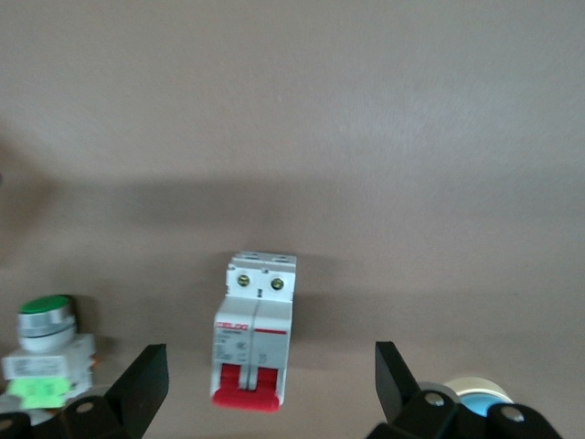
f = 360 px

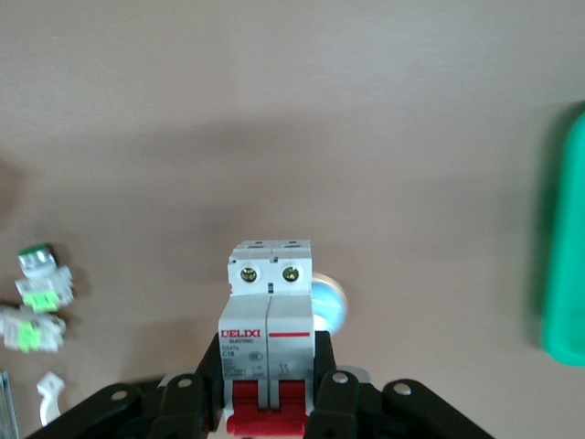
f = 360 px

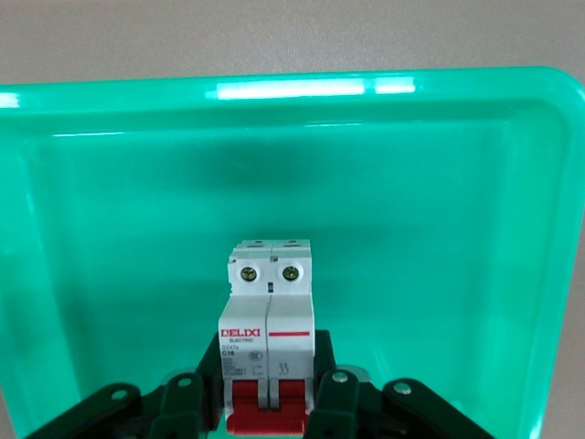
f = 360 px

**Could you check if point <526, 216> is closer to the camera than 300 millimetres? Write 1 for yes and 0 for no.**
1

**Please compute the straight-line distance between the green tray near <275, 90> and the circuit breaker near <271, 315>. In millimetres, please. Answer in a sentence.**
Going straight from the green tray near <275, 90> to the circuit breaker near <271, 315> covers 111 millimetres.

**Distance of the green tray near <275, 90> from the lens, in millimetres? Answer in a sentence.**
In camera coordinates, the green tray near <275, 90> has a depth of 178 millimetres.

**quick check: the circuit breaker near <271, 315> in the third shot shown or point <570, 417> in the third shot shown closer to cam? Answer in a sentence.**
Looking at the circuit breaker near <271, 315> in the third shot shown and point <570, 417> in the third shot shown, what sits nearer the lens is the circuit breaker near <271, 315> in the third shot shown.

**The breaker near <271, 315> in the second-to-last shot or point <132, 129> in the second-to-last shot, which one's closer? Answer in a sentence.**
Looking at point <132, 129> in the second-to-last shot and the breaker near <271, 315> in the second-to-last shot, the camera sits closer to the breaker near <271, 315> in the second-to-last shot.

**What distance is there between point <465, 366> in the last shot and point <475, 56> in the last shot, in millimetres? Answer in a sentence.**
The real-world distance between point <465, 366> in the last shot and point <475, 56> in the last shot is approximately 201 millimetres.

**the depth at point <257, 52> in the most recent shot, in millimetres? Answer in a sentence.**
Point <257, 52> in the most recent shot lies at roughly 192 millimetres from the camera.

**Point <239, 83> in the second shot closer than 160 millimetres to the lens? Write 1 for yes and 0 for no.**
0

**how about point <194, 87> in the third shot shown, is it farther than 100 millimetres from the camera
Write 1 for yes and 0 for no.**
1

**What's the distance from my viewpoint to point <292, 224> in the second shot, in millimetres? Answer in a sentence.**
From where the picture was taken, point <292, 224> in the second shot is about 351 millimetres away.

